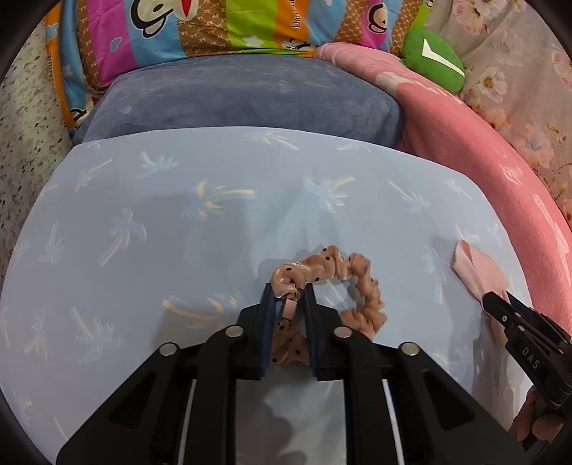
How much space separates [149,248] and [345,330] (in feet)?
0.423

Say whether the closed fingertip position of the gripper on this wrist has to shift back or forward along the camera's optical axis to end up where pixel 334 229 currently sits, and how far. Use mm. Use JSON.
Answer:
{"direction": "forward", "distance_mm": 26}

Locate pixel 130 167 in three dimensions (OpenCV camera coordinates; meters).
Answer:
(-0.157, -0.066, 0.166)

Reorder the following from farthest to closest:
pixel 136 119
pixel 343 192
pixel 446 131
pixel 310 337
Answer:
1. pixel 446 131
2. pixel 136 119
3. pixel 343 192
4. pixel 310 337

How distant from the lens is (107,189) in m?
0.148

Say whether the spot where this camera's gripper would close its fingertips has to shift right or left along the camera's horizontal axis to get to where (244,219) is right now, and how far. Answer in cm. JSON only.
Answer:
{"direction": "left", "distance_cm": 3.2}

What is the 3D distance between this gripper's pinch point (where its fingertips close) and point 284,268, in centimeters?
2.2

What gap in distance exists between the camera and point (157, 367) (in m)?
0.053

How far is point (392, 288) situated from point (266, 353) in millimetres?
102

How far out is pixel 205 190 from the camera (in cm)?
16.1

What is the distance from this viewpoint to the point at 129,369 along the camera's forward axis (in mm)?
81

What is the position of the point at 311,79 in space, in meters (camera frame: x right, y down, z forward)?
(0.048, -0.357, 0.417)

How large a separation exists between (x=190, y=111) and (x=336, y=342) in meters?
0.336

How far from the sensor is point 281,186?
6.80 inches

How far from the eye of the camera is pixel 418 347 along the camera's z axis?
6.2cm

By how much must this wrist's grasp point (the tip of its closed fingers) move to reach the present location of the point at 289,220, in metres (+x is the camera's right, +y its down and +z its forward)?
(-0.001, -0.044, 0.025)

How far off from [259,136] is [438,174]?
238mm

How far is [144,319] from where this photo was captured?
10.1cm

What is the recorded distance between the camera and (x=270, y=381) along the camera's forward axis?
95mm

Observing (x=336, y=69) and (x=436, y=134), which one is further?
(x=336, y=69)

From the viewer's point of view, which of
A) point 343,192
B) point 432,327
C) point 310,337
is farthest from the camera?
point 343,192

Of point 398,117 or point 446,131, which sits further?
point 398,117

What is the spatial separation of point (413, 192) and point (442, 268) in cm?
8.7

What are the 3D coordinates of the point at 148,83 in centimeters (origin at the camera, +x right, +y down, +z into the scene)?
(-28.2, -29.7, 28.9)

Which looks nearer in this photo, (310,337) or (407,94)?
(310,337)

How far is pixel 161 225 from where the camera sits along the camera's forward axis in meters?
0.137

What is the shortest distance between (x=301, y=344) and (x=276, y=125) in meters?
0.340
